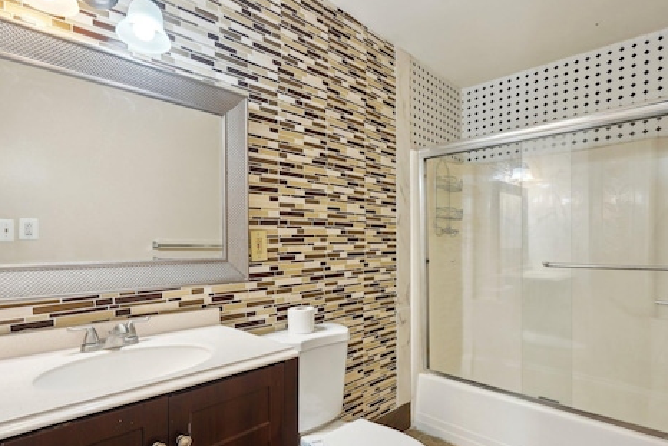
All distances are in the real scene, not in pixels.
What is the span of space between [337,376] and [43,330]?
1.01 m

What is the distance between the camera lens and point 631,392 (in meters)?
2.01

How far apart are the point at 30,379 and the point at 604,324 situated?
111 inches

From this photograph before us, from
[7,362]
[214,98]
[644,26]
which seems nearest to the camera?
[7,362]

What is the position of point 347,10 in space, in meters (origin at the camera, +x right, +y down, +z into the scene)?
(0.07, -1.07, 1.99)

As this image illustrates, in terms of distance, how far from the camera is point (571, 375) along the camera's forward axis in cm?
214

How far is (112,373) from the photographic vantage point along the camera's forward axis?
1045mm

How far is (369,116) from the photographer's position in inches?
82.2

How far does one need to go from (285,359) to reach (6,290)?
2.54 ft

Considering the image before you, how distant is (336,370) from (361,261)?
663 millimetres

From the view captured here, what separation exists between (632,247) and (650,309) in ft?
1.24

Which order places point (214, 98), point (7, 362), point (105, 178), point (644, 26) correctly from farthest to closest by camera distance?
point (644, 26) → point (214, 98) → point (105, 178) → point (7, 362)

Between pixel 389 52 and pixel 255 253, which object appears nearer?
pixel 255 253

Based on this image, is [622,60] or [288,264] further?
[622,60]

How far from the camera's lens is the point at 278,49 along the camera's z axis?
1677 mm

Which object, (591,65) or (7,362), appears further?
(591,65)

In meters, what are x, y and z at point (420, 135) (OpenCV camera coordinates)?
(0.56, -0.55, 2.45)

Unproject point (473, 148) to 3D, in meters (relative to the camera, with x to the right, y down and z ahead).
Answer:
(0.81, -0.42, 2.22)

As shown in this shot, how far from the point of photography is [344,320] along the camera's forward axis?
1851mm

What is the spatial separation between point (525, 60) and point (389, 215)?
139cm

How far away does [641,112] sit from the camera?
1663 millimetres

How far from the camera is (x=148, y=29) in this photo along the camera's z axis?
124 cm

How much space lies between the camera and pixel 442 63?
2.52m
